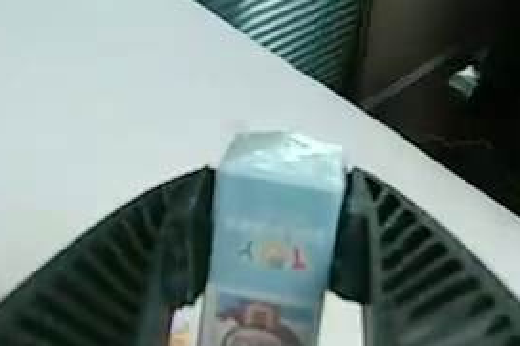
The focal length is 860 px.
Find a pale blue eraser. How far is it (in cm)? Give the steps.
Position in the image: (272, 324)
Opposite edges: (199, 319), (318, 338)
Apparent size = sqrt((318 - 199)^2 + (338 - 319)^2) = 121 px
True size ≈ 1.9 cm
Distance from the camera = focal length * true size / apparent size = 860 * 1.9 / 121 = 13.5 cm
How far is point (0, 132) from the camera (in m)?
0.532
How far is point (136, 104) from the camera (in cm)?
57.7
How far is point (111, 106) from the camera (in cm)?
57.1
